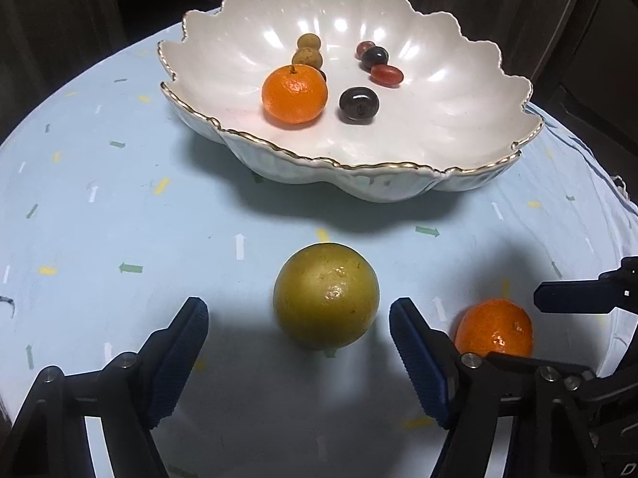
Query: In the horizontal range covered by the loose mandarin at (495,328) and the dark round fruit at (358,103), is the loose mandarin at (495,328) at the left or right end?
Result: right
Query: If the loose mandarin at (495,328) is towed to the right on screen, is it being pulled toward the green-yellow fruit at (325,294)?
Result: no
